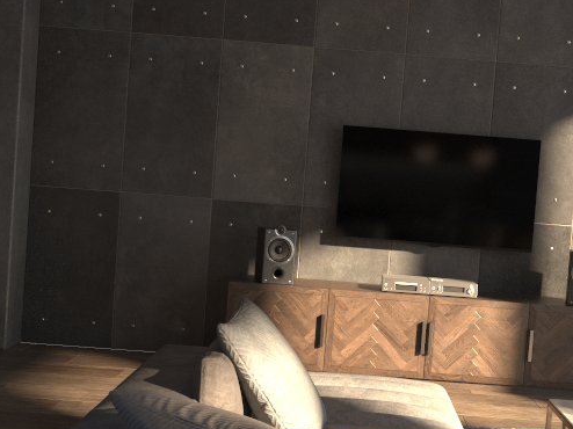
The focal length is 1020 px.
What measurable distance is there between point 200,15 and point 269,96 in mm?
676

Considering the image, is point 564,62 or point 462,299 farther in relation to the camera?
point 564,62

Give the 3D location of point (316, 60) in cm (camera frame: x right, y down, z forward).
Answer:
(19, -98, 658)

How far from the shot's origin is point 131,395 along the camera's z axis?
2319 millimetres

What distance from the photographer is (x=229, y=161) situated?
21.8ft

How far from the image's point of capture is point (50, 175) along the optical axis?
6.72 metres

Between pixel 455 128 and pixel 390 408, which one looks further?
pixel 455 128

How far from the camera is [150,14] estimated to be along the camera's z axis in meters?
6.64

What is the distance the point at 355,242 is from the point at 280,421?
145 inches

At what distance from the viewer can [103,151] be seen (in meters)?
6.69

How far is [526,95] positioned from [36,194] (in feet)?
10.5

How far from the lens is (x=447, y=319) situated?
606 cm

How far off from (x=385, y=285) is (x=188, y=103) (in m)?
1.75

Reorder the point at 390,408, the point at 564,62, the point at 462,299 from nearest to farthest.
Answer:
the point at 390,408, the point at 462,299, the point at 564,62

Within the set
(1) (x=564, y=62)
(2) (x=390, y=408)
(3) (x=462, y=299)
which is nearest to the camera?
(2) (x=390, y=408)

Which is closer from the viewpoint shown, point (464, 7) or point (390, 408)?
point (390, 408)

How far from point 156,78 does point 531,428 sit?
10.6 ft

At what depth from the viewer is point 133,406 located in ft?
7.52

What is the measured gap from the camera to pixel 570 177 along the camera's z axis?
6.51 meters

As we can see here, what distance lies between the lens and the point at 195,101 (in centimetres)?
664

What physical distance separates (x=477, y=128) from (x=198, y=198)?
6.07ft

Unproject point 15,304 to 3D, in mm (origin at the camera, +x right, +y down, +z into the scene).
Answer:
(-1700, 569, 6609)

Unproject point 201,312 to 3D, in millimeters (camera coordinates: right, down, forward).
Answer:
(-547, 636, 6686)
